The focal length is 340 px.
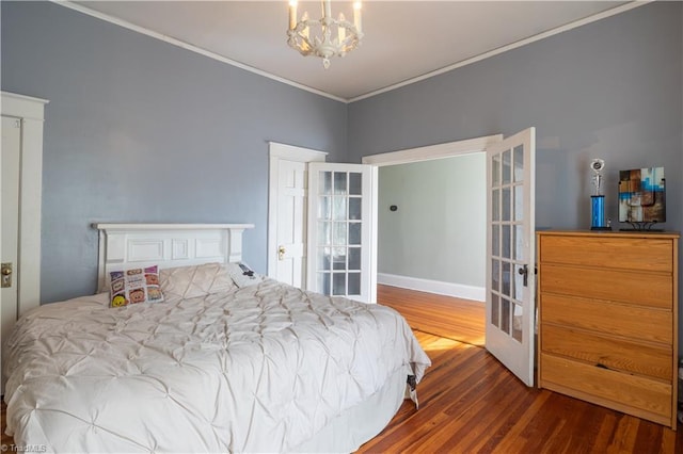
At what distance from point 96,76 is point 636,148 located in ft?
13.3

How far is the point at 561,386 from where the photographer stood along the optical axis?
241cm

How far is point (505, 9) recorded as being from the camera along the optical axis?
2539 millimetres

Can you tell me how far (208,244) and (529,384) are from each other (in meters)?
2.92

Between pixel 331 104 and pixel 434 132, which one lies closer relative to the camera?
pixel 434 132

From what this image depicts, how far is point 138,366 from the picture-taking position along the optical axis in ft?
4.25

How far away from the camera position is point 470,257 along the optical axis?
5418 millimetres

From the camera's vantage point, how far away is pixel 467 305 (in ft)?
16.4

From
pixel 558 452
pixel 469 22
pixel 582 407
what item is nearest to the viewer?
pixel 558 452

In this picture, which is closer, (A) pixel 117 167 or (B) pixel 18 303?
(B) pixel 18 303

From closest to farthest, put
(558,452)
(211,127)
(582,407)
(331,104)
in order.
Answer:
(558,452) → (582,407) → (211,127) → (331,104)

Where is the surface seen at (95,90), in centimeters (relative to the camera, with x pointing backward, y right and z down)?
(-262, -190, -106)

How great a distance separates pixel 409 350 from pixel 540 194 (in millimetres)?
1769

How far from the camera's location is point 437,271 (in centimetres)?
583

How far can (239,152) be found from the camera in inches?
138

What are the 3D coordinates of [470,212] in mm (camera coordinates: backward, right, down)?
(-5461, 2072, -232)

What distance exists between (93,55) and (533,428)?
13.2 ft

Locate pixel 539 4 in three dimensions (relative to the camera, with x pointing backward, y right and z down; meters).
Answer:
(-2.49, 1.45, -1.63)

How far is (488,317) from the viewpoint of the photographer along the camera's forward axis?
3248 millimetres

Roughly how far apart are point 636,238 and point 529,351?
1.04m

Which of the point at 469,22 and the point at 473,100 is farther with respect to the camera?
the point at 473,100

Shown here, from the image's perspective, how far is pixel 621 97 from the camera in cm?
249

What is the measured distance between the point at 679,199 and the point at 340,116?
3435 mm
